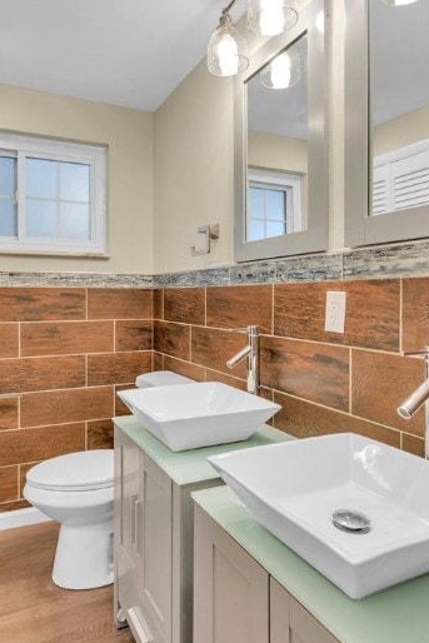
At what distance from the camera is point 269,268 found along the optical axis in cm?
164

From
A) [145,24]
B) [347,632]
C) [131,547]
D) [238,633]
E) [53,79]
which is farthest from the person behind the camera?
[53,79]

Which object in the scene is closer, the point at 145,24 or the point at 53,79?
the point at 145,24

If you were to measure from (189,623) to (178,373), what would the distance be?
1.35 m

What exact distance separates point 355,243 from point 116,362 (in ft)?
5.74

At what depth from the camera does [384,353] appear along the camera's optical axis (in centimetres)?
120

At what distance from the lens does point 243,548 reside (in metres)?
0.83

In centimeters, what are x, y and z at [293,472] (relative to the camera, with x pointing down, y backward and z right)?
(34, -104, 18)

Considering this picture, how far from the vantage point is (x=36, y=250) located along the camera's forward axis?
2405 millimetres

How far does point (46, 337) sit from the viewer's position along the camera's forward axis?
95.5 inches

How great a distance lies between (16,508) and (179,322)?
4.42 ft

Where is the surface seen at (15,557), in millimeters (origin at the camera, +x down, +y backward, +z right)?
(1127, -2125, -959)

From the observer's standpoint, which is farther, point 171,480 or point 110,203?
point 110,203

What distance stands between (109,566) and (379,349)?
5.05 feet

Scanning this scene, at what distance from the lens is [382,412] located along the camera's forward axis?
1.21 m

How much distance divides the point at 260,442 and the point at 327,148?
93cm

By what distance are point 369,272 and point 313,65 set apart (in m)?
0.70

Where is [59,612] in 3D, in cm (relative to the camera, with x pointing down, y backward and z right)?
(115, -177, -62)

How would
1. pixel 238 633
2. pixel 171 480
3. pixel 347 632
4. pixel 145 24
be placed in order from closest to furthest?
pixel 347 632
pixel 238 633
pixel 171 480
pixel 145 24

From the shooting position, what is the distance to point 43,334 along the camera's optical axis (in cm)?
242

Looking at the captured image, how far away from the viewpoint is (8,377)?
7.65 feet

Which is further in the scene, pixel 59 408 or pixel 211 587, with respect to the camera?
pixel 59 408

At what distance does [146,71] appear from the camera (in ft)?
7.27
